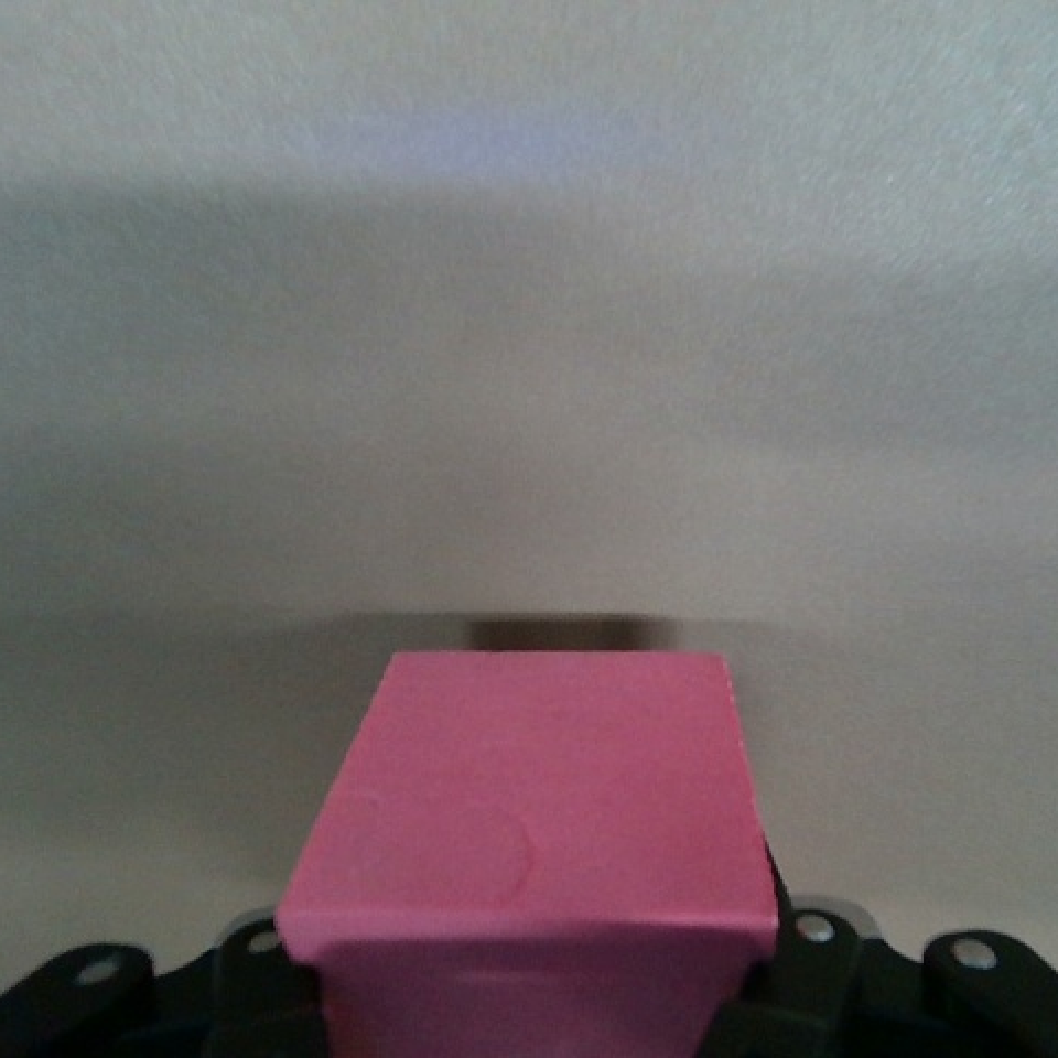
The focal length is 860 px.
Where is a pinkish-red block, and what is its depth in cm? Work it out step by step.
Pixel: (534, 876)
Edge pixels: (305, 855), (765, 855)
Span in the image = 765 - 305 = 460 px
Actual span ≈ 5.9 cm
Depth = focal length × actual span / span in the image = 860 × 5.9 / 460 = 11.0 cm
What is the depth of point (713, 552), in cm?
16.6
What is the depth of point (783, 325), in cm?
15.1
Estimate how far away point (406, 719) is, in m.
0.134
